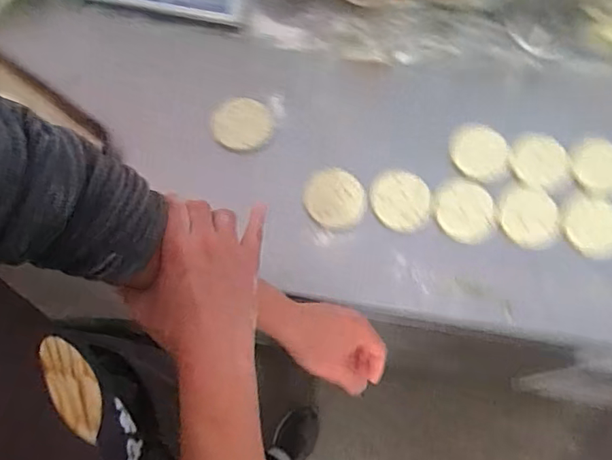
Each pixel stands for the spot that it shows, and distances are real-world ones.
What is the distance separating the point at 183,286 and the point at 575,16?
2.877ft

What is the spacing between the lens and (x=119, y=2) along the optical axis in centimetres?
94.2

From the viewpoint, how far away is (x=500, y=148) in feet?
2.86

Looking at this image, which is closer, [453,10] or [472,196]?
[472,196]

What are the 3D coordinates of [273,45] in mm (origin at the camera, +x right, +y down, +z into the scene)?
(-57, -328, 953)

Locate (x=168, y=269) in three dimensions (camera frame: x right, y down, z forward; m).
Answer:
(-0.113, 0.032, 0.442)

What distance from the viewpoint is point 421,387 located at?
1636 millimetres

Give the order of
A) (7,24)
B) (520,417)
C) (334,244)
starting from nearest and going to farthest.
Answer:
(334,244) → (7,24) → (520,417)

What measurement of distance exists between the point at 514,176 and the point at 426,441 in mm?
1025

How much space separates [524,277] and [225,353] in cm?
55.7

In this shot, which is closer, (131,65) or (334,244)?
(334,244)

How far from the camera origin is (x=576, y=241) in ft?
2.73

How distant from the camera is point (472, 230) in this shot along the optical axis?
33.25 inches

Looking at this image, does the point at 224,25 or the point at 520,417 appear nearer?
the point at 224,25

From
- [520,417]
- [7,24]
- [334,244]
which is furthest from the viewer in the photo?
[520,417]

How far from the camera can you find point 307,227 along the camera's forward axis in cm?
83.3

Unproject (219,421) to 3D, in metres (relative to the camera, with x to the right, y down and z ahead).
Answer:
(-0.065, 0.144, 0.403)

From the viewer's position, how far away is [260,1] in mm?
975

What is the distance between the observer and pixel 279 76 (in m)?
0.93

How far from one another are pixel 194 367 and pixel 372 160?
55.4 cm

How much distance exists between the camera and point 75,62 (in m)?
0.93

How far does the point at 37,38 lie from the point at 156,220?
2.170 ft

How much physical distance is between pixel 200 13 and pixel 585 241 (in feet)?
2.43
